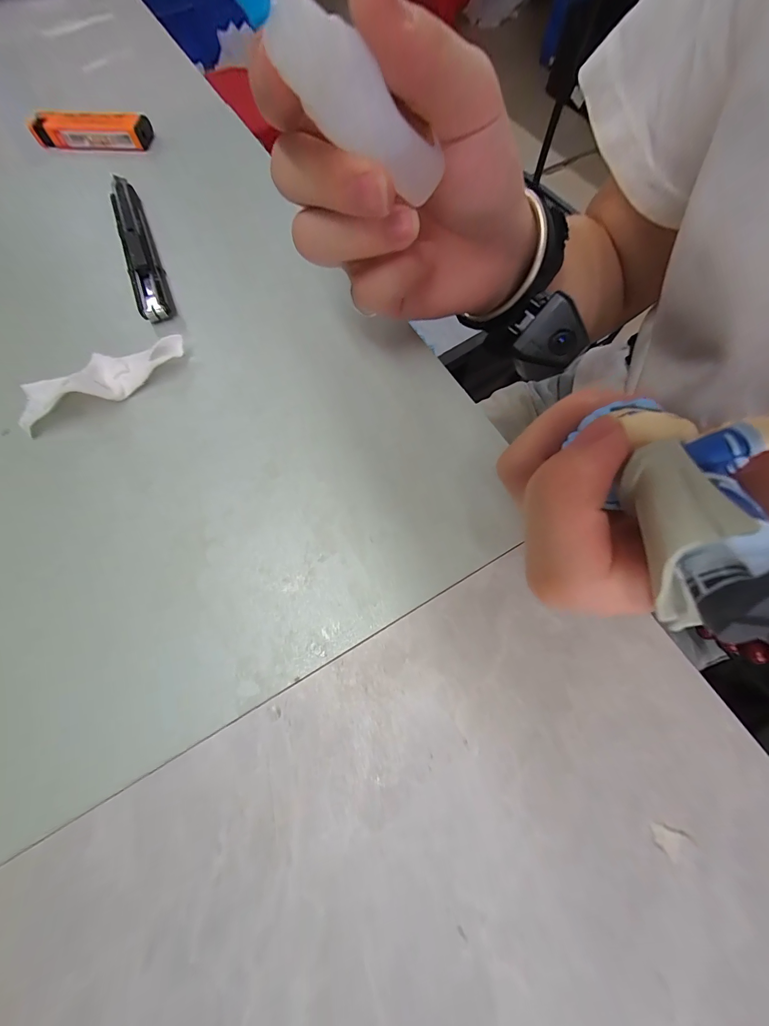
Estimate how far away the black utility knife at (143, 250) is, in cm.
21.4
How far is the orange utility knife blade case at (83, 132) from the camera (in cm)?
25.2
